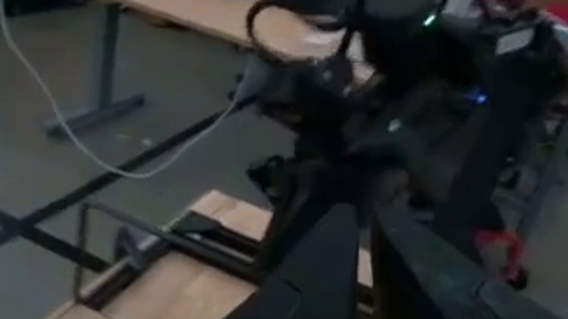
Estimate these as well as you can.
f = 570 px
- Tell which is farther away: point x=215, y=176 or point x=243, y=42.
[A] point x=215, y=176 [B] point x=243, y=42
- [A]
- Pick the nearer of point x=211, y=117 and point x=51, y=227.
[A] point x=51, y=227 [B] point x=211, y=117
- [A]
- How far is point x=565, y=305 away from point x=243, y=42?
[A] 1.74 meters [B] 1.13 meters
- [A]
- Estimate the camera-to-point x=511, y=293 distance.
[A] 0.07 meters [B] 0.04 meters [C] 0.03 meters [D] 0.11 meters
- [A]
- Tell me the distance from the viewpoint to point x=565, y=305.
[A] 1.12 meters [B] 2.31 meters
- [B]
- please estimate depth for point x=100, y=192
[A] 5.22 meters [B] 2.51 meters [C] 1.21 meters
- [B]
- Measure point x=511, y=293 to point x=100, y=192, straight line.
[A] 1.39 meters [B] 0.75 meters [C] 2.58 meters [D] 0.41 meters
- [C]
